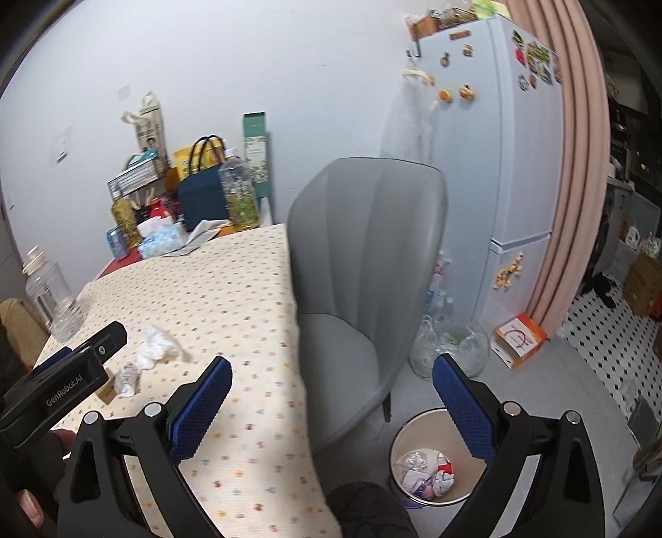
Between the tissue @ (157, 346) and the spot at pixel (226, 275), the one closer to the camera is the tissue @ (157, 346).
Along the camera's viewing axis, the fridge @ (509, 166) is 0.608 metres out.
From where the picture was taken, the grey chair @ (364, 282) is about 0.659 metres away.
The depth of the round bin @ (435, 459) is 0.575 metres.
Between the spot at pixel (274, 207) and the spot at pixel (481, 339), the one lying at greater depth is the spot at pixel (274, 207).
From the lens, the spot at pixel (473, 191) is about 0.813 metres away.
